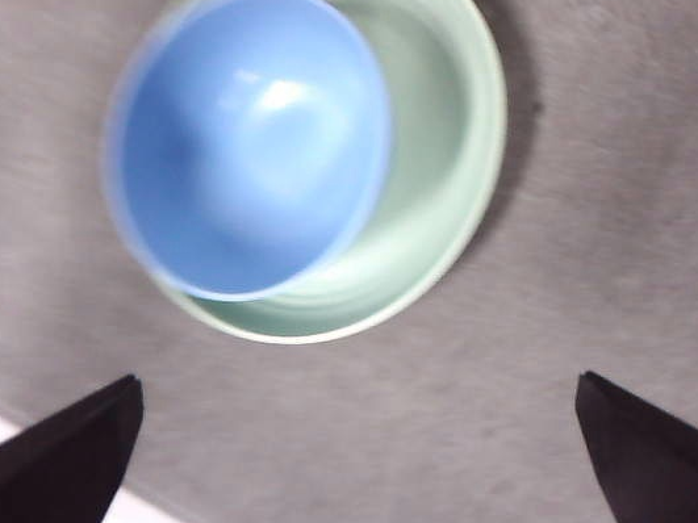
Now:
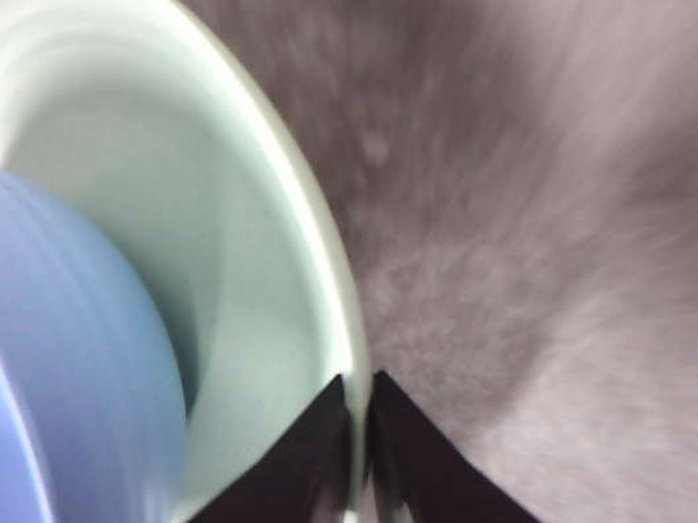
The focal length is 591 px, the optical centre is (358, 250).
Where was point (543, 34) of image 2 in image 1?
out of view
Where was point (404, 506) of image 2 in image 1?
on the gripper
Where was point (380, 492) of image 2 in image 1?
on the gripper
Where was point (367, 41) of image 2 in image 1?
out of view
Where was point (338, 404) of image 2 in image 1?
on the gripper
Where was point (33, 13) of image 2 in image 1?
out of view
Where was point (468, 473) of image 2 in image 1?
on the gripper
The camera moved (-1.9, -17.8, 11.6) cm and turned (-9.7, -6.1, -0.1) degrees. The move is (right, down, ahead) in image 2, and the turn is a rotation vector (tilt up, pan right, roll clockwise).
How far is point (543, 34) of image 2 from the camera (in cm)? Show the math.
Match in image 1: out of view, so can't triangulate
Estimated depth ~ 15.0 cm
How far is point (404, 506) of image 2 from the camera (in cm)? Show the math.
Match in image 1: it moves with the camera, so can't triangulate
Estimated depth ~ 8.4 cm
